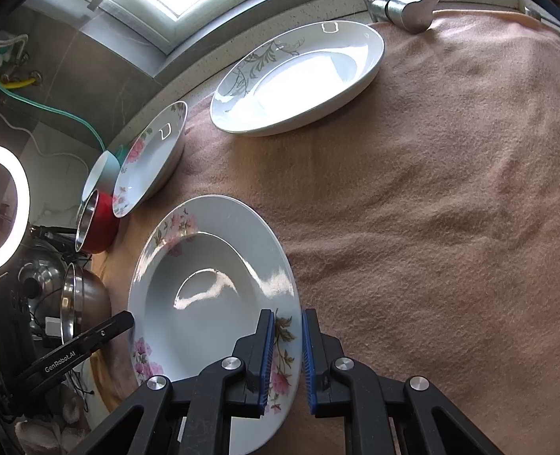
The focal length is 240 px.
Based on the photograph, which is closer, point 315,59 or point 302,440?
point 302,440

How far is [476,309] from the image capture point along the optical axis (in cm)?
9.2

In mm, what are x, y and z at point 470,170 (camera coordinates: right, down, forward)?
(116, -39, 114)

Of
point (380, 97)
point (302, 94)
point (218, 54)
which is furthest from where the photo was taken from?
point (218, 54)

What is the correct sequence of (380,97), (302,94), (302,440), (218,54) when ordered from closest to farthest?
(302,440) < (380,97) < (302,94) < (218,54)

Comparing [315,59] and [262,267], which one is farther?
[315,59]

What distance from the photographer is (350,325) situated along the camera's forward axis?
12.5 centimetres

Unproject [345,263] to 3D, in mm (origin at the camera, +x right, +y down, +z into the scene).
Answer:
(39, 21, 139)

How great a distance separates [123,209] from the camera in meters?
0.28

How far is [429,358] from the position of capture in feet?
0.32

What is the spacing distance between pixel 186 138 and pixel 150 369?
0.28 m

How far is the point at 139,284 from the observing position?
0.21 m

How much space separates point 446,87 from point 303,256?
0.17 m

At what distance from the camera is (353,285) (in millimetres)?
133

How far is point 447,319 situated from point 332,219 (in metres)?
0.09

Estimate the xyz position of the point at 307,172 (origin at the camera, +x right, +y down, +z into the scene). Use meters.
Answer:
(0.020, -0.040, 0.173)

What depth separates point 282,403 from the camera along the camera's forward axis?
0.10 meters

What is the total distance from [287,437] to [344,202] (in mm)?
160

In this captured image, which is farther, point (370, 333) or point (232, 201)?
point (232, 201)

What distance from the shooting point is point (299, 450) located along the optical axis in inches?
4.23

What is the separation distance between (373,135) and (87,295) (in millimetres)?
369

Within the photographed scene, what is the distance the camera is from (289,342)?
0.11 m

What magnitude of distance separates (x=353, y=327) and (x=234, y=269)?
8.7 centimetres
